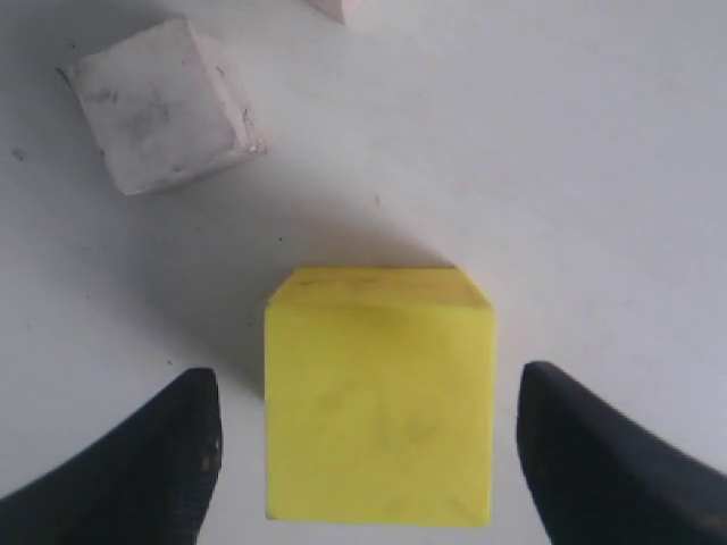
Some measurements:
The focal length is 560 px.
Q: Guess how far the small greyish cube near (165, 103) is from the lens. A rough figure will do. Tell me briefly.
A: Looks like 161 mm.
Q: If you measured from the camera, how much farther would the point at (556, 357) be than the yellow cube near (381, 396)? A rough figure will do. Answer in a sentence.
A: My estimate is 61 mm.
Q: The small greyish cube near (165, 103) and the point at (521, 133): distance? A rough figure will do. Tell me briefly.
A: Around 118 mm, point to point.
